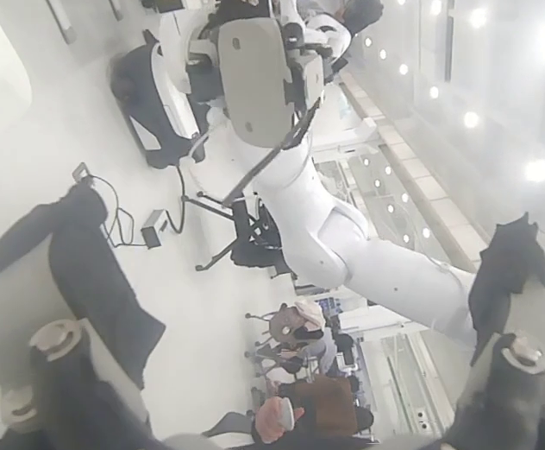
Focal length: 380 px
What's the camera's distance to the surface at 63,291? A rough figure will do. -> 9 cm
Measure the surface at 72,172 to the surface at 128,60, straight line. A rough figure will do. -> 87 cm
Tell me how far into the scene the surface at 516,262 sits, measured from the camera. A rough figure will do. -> 10 cm
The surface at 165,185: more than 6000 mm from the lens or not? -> no
